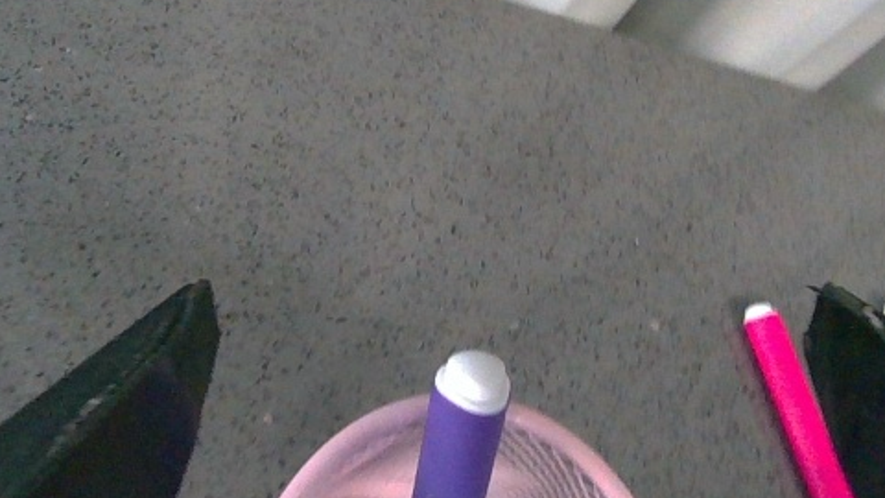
EE vertical move in image to aim at the purple pen at (452, 482) = down
L/R offset to the purple pen at (452, 482) (mm) = 7 to the left
the purple pen at (452, 482) distance along gripper axis (mm) = 12
